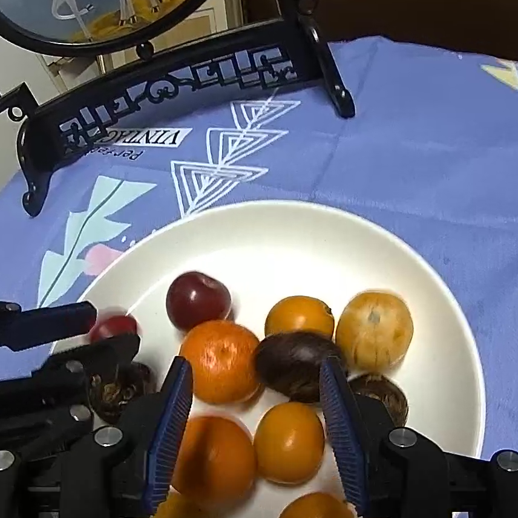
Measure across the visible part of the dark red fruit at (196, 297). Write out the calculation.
Physical size ≈ 3.8 cm
Edge pixels: (166, 308), (226, 288)
Size in pixels = sqrt((226 - 166)^2 + (308 - 288)^2) = 63 px
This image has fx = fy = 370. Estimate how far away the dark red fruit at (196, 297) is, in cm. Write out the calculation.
Distance = focal length * physical size / size in pixels = 370 * 3.8 / 63 = 22.3 cm
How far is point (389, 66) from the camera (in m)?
0.390
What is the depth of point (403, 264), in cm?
20.1
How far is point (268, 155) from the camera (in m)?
0.336
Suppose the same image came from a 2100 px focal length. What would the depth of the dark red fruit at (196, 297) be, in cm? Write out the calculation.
Distance = focal length * physical size / size in pixels = 2100 * 3.8 / 63 = 126.7 cm
